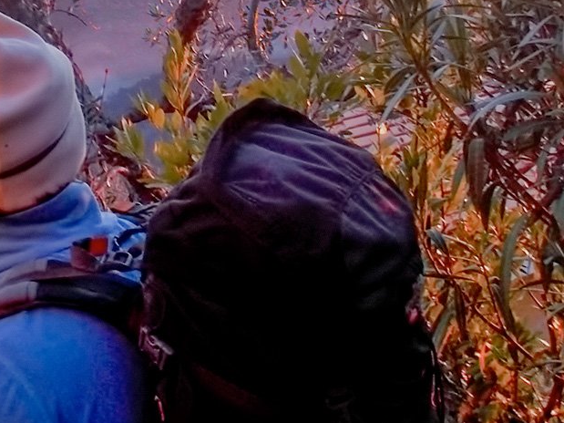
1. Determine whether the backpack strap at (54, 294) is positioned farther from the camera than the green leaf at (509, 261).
no
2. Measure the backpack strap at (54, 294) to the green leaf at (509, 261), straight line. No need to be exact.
about 77 centimetres
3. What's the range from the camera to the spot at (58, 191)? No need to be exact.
about 158 centimetres
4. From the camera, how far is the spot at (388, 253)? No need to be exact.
about 140 centimetres
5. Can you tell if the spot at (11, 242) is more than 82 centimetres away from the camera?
yes
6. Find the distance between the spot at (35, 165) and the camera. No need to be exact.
about 155 centimetres
